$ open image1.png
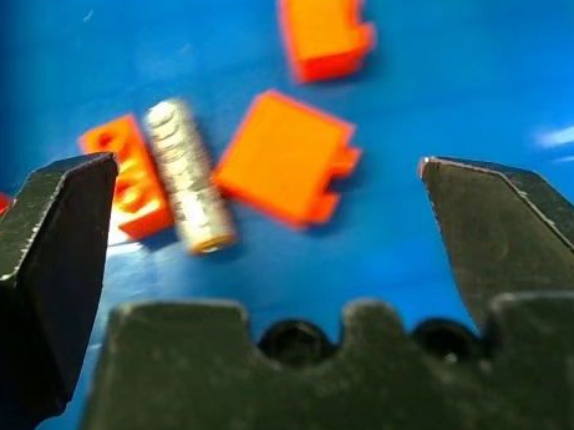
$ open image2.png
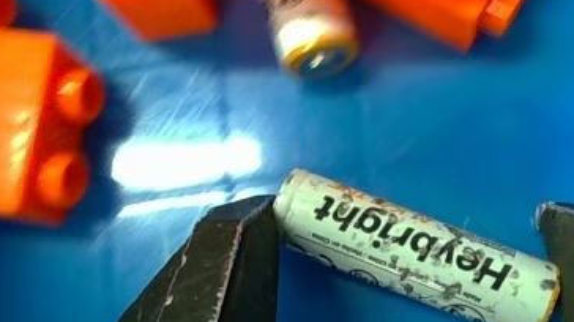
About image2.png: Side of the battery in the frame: right.
